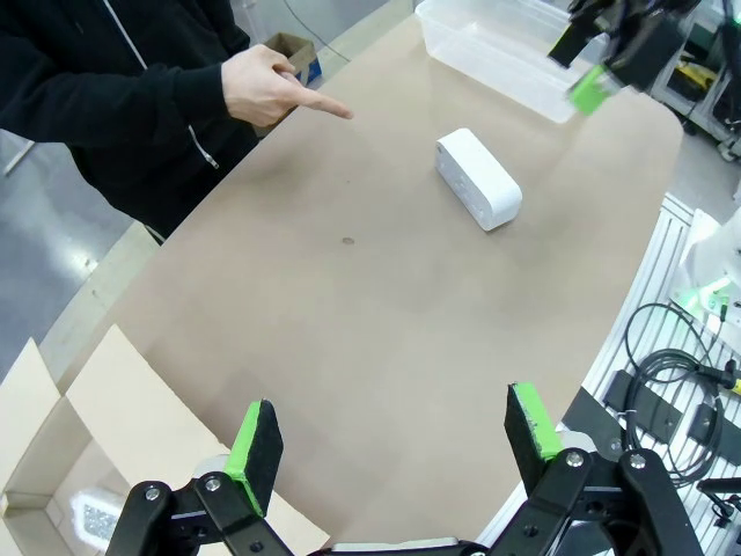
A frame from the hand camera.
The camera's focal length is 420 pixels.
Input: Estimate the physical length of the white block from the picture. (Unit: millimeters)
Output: close to 141 millimetres
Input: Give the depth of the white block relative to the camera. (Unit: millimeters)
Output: Approximately 500 millimetres.
